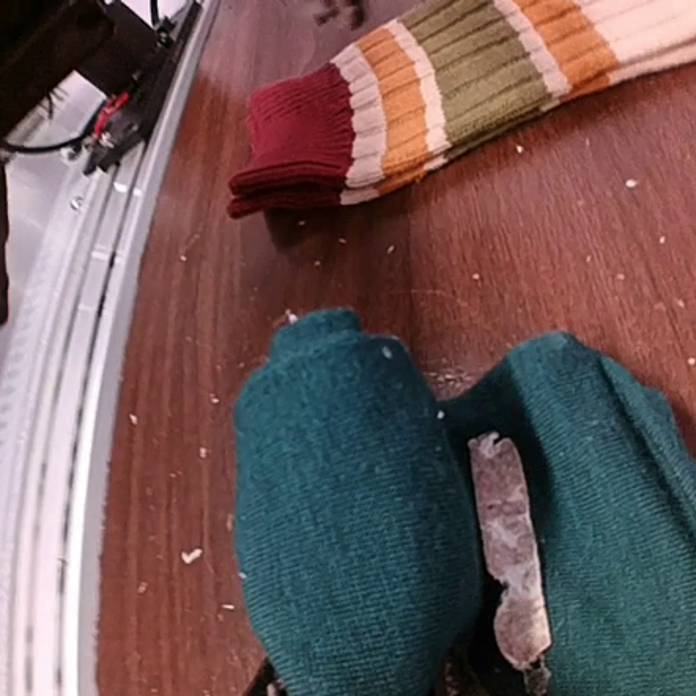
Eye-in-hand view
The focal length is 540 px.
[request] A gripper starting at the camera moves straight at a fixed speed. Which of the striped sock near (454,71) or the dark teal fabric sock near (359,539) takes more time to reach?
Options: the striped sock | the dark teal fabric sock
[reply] the striped sock
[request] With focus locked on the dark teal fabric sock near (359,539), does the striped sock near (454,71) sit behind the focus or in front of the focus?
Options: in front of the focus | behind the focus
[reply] behind the focus
